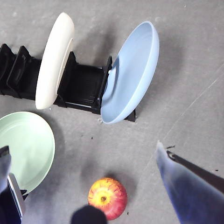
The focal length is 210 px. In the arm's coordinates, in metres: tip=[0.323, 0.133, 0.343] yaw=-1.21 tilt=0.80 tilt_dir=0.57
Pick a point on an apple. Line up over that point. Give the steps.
Apple: pixel (107, 197)
Spot straight below the gripper: (116, 184)
Gap right in the image ≈ -0.016 m
Gap up in the image ≈ -0.022 m
Image right, in the arm's axes = (cos(yaw), sin(yaw)) = (cos(-1.21), sin(-1.21)) = (0.353, -0.936)
Image up, in the arm's axes = (-sin(yaw), cos(yaw)) = (0.936, 0.353)
Move = gap right · image right + gap up · image up = -0.016 · (0.353, -0.936) + (-0.022) · (0.936, 0.353) = (-0.026, 0.007) m
Goal = tip + move = (0.323, 0.133) + (-0.026, 0.007) = (0.297, 0.140) m
Length of the move = √((-0.026)² + 0.007²) = 0.027 m
Already lined up (within 0.02 m)? 0.027 ≥ 0.02, so no
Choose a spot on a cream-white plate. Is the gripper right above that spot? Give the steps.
Cream-white plate: pixel (55, 58)
Spot straight below the gripper: (116, 184)
Gap right in the image ≈ -0.079 m
Gap up in the image ≈ 0.185 m
Image right, in the arm's axes = (cos(yaw), sin(yaw)) = (cos(-1.21), sin(-1.21)) = (0.353, -0.936)
Image up, in the arm's axes = (-sin(yaw), cos(yaw)) = (0.936, 0.353)
Move = gap right · image right + gap up · image up = -0.079 · (0.353, -0.936) + 0.185 · (0.936, 0.353) = (0.145, 0.139) m
Goal = tip + move = (0.323, 0.133) + (0.145, 0.139) = (0.468, 0.272) m
Length of the move = √(0.145² + 0.139²) = 0.201 m
Lined up (within 0.02 m)? 0.201 ≥ 0.02, so no
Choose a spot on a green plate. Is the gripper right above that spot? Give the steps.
Green plate: pixel (17, 145)
Spot straight below the gripper: (116, 184)
Gap right in the image ≈ -0.236 m
Gap up in the image ≈ 0.096 m
Image right, in the arm's axes = (cos(yaw), sin(yaw)) = (cos(-1.21), sin(-1.21)) = (0.353, -0.936)
Image up, in the arm's axes = (-sin(yaw), cos(yaw)) = (0.936, 0.353)
Move = gap right · image right + gap up · image up = -0.236 · (0.353, -0.936) + 0.096 · (0.936, 0.353) = (0.007, 0.255) m
Goal = tip + move = (0.323, 0.133) + (0.007, 0.255) = (0.330, 0.388) m
Length of the move = √(0.007² + 0.255²) = 0.255 m
Lined up (within 0.02 m)? 0.255 ≥ 0.02, so no
